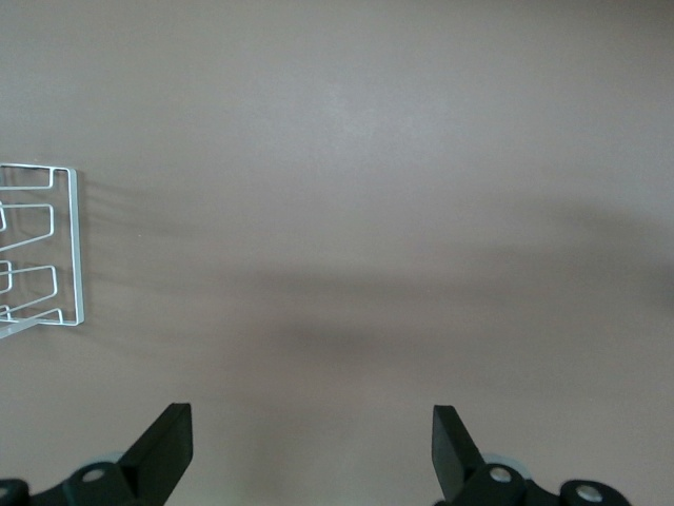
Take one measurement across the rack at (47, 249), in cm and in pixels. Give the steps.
True size: about 23.1 cm
Edges: (42, 166), (42, 324)
Size in pixels = 324 - 166 = 158 px
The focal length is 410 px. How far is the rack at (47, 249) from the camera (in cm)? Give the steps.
Depth = focal length * true size / size in pixels = 410 * 23.1 / 158 = 59.9 cm
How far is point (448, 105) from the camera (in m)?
0.530
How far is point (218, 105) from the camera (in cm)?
54.2
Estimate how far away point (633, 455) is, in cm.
61.0
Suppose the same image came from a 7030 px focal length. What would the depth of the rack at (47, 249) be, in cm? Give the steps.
Depth = focal length * true size / size in pixels = 7030 * 23.1 / 158 = 1027.8 cm
